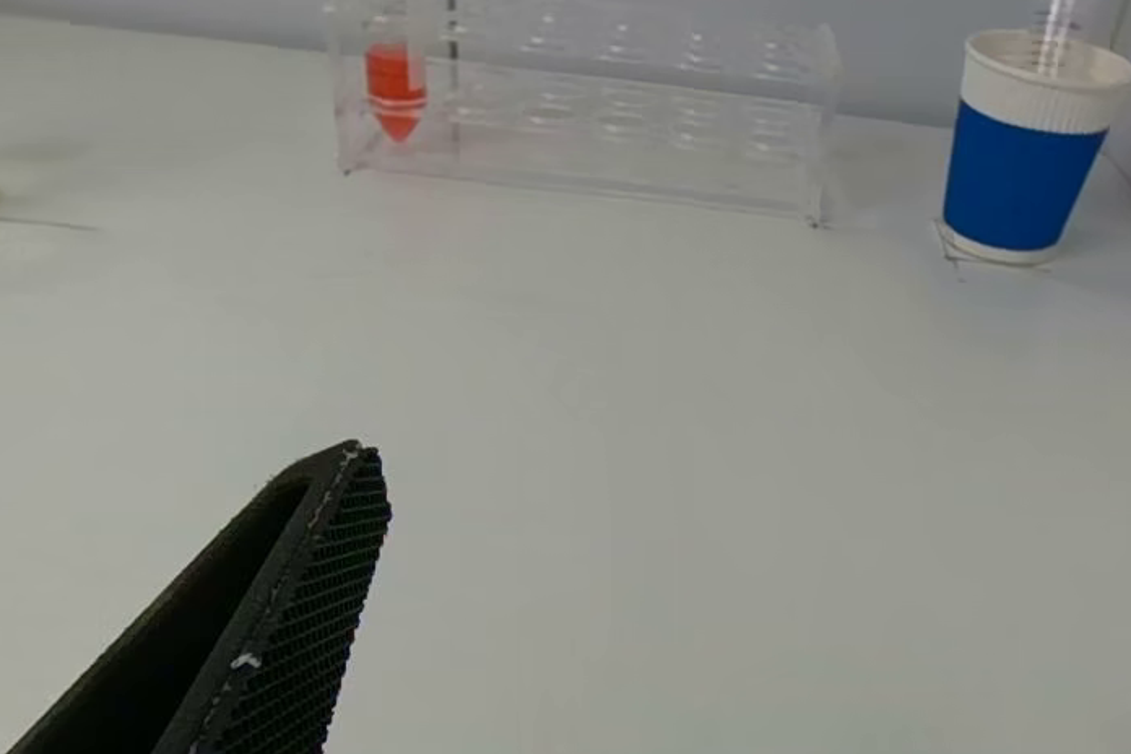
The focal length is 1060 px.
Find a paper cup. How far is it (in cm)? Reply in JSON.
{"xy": [1037, 116], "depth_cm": 45.8}
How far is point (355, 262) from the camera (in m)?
0.440
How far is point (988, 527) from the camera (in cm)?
35.0
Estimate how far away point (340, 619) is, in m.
0.112
